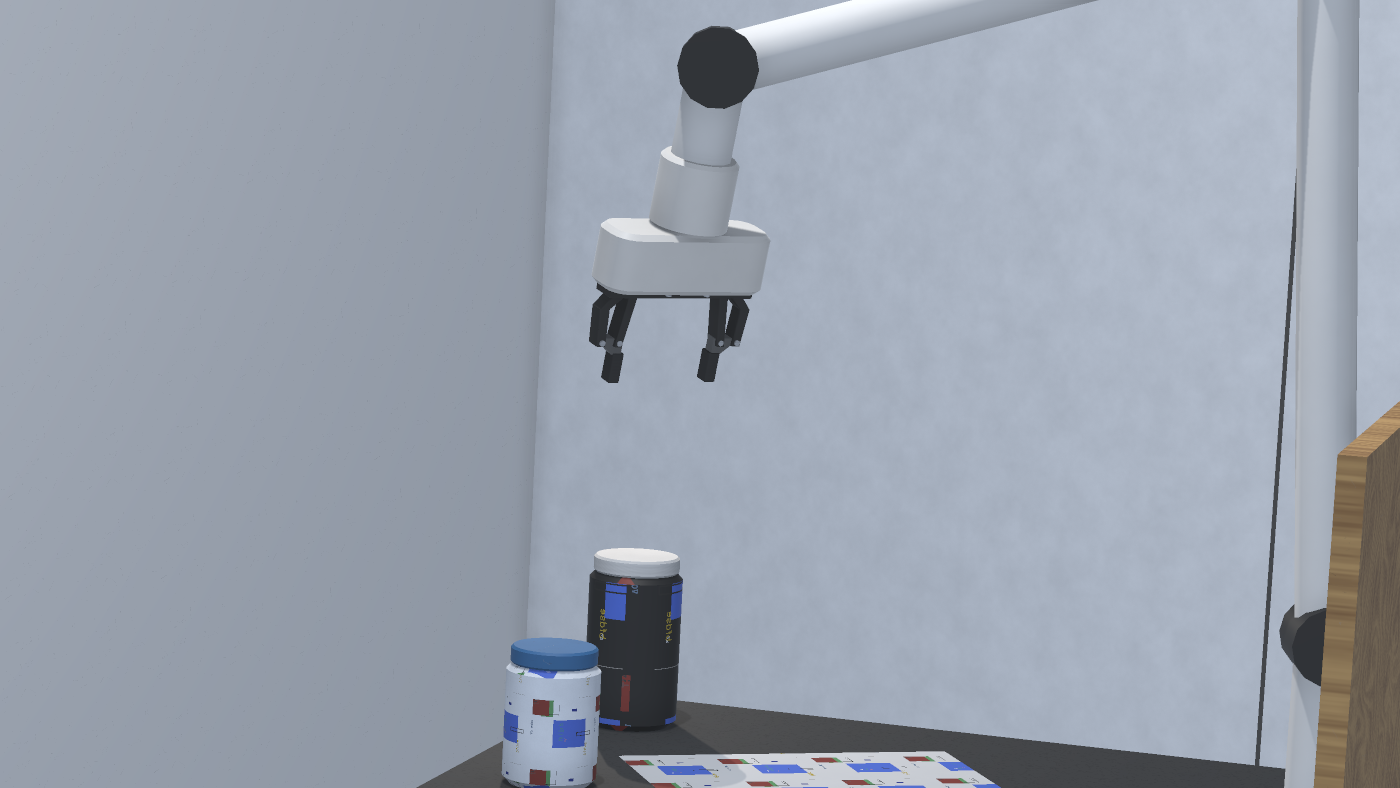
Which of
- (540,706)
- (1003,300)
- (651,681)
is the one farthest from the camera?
(1003,300)

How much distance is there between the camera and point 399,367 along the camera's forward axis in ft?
20.39

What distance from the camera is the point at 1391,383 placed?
5399 mm

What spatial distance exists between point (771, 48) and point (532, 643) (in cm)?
58.1

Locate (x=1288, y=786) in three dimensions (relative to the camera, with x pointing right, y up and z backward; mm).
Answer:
(456, -304, -2860)

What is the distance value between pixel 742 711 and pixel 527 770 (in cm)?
40.4

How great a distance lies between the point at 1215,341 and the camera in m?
5.59

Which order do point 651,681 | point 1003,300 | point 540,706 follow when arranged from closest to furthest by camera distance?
point 540,706, point 651,681, point 1003,300

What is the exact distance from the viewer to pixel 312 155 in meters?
6.00

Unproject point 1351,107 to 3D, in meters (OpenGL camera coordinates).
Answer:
(0.493, 0.217, -2.788)

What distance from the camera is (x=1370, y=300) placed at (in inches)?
213.12

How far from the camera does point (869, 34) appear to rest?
274.3 cm

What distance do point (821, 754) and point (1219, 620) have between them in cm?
250.7

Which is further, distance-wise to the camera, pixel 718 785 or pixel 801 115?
pixel 801 115

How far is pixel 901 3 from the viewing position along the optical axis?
2.75 m

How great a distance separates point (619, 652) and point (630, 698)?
0.138 ft

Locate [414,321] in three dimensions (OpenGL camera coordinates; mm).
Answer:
(-482, 123, -6229)

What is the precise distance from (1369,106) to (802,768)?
2.53 m

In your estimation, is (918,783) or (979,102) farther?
(979,102)

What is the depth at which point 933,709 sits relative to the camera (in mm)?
5972

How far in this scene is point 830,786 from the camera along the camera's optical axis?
308.0cm

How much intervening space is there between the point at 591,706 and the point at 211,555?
299.9 centimetres
